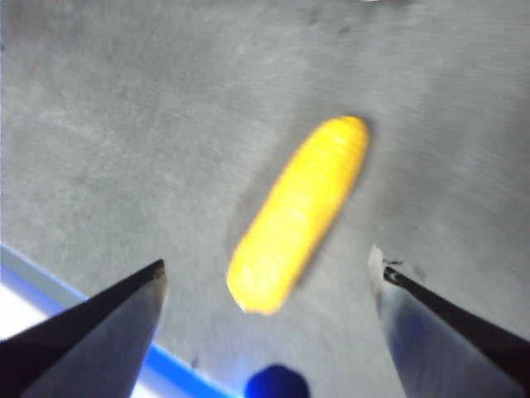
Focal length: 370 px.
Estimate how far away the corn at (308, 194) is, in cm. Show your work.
Physical span: about 13.8 cm
Edges: (241, 307), (356, 117)
Span in the image = sqrt((356 - 241)^2 + (307 - 117)^2) = 222 px
Depth = focal length * physical span / span in the image = 370 * 13.8 / 222 = 23.0 cm
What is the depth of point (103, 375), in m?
0.089
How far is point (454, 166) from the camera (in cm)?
23.1
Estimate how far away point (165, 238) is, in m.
0.277
